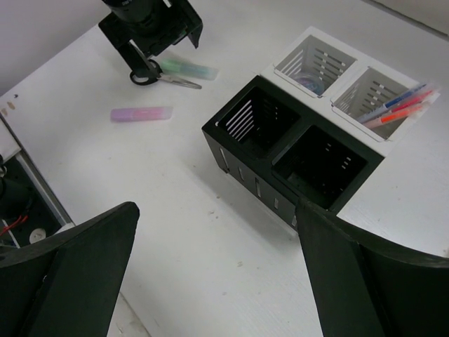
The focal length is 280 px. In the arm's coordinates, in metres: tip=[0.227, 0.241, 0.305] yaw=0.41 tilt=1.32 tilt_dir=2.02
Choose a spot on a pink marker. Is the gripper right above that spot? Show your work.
Pink marker: at (161, 112)
Going straight down, the gripper lands at: (251, 265)
Gap right in the picture ≈ -0.153 m
Gap up in the picture ≈ 0.274 m
Picture right, in the arm's axes = (cos(yaw), sin(yaw)) = (cos(0.41), sin(0.41)) = (0.917, 0.399)
Picture up, in the arm's axes = (-sin(yaw), cos(yaw)) = (-0.399, 0.917)
Move = gap right × picture right + gap up × picture up = -0.153 × (0.917, 0.399) + 0.274 × (-0.399, 0.917) = (-0.250, 0.190) m
Target = tip + move = (0.227, 0.241) + (-0.250, 0.190) = (-0.023, 0.431) m
Length of the move = √((-0.250)² + 0.190²) = 0.314 m
Lined up (within 0.02 m)? 0.314 ≥ 0.02, so no
